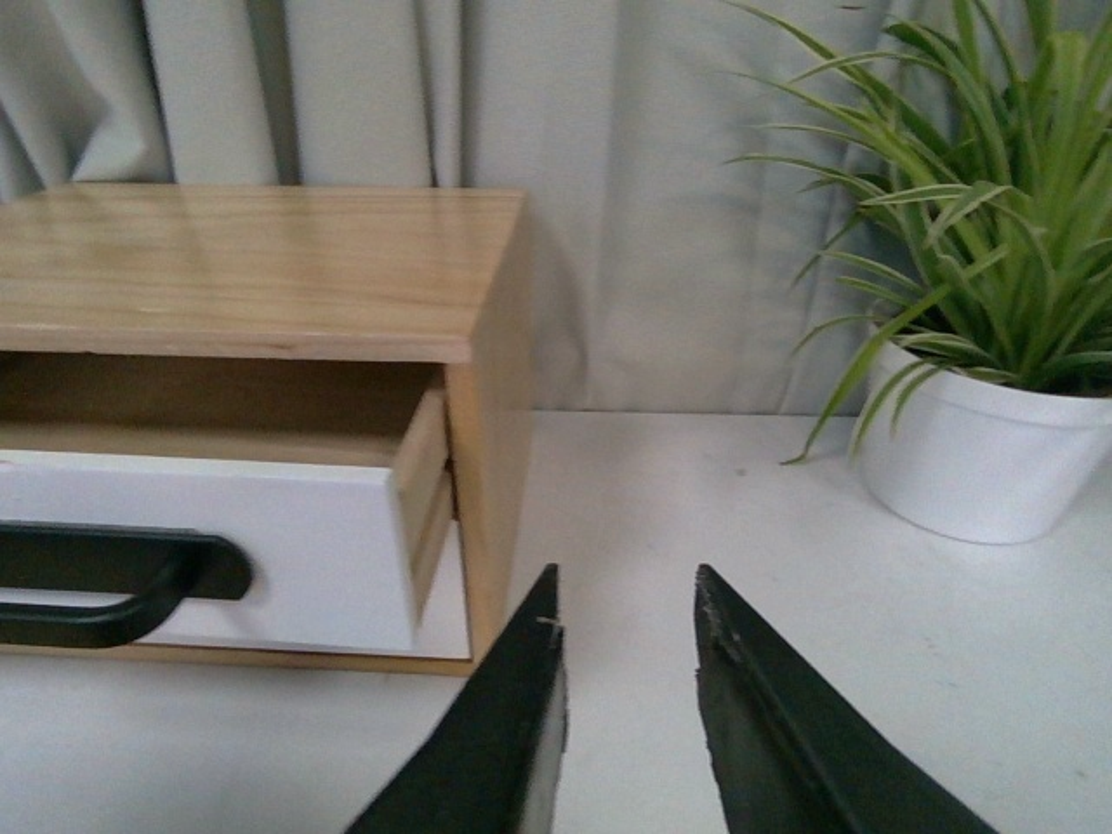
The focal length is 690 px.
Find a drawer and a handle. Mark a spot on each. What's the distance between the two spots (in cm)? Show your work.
Drawer: at (344, 542), depth ≈ 22.7 cm
Handle: at (157, 565), depth ≈ 22.9 cm
Gap across the image ≈ 6.4 cm
Depth gap = 22.9 - 22.7 = 0.2 cm
Total distance = √(gap across the image² + depth gap²) = √(6.4² + 0.2²) = 6.4 cm
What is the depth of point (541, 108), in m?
0.489
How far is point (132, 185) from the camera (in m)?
0.521
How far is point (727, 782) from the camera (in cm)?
8.4
